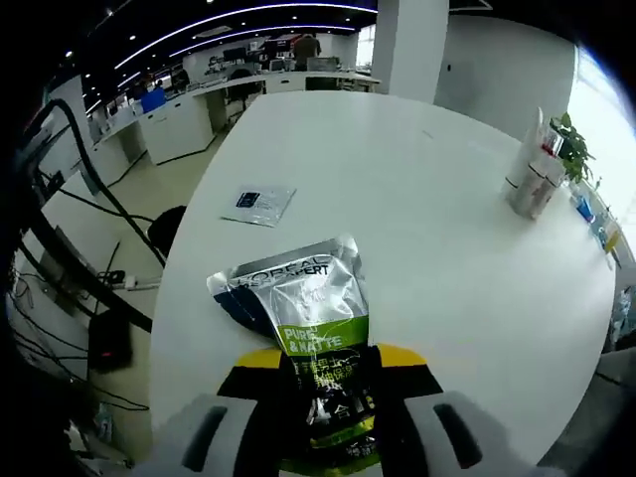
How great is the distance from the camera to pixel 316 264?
0.135m

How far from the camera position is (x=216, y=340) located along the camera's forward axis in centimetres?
12.1

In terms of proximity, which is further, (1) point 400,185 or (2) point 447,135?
(2) point 447,135

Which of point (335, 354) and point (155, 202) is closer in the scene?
point (335, 354)

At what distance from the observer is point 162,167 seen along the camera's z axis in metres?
1.760

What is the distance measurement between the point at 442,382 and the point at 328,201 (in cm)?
19.5

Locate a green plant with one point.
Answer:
(571, 144)

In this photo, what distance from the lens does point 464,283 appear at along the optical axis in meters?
0.158

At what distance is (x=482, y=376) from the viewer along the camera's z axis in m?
0.106

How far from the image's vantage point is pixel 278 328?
108mm

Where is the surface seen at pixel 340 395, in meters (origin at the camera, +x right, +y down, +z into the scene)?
(0.006, 0.072, 0.086)

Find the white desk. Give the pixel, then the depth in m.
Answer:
[427, 219], 0.207 m

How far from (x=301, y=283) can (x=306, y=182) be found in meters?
0.151

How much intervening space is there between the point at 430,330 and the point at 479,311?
56mm

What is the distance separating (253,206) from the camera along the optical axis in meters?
0.208

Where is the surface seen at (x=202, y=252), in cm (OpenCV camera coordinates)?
(-11.4, 0.2, 16.7)

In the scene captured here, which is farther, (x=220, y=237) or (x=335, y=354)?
(x=220, y=237)

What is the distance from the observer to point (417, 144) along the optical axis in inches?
13.56

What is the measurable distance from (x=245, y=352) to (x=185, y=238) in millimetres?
135
